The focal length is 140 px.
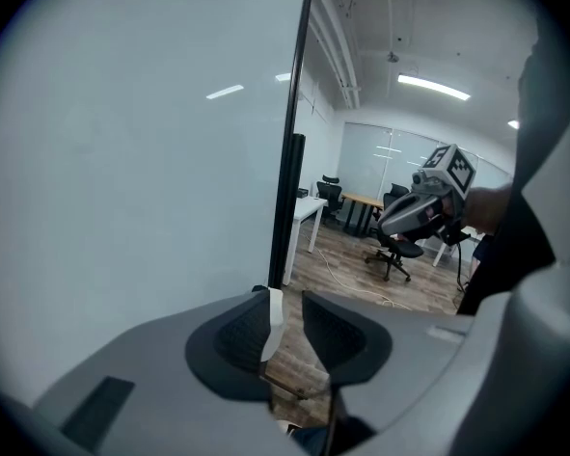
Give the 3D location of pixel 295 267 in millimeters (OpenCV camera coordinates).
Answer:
(132, 492, 1777)

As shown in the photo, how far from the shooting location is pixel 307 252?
2.137 metres

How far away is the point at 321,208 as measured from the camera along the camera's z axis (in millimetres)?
1877

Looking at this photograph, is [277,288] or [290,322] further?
[290,322]

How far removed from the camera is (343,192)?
3537mm

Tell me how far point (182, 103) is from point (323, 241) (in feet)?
8.412

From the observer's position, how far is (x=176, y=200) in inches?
3.20

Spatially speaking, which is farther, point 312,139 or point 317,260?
point 312,139

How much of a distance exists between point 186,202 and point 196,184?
0.048ft

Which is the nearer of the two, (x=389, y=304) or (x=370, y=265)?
(x=389, y=304)

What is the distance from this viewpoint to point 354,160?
318.0 centimetres

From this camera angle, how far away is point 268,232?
0.676 feet

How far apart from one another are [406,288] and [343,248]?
44.20 inches

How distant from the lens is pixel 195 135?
7.6cm

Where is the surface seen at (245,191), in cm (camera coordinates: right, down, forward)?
(-3.9, -3.6, 13.8)

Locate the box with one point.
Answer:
[273,321]

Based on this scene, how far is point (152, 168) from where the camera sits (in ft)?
0.201

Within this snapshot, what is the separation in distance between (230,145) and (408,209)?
27.0 cm
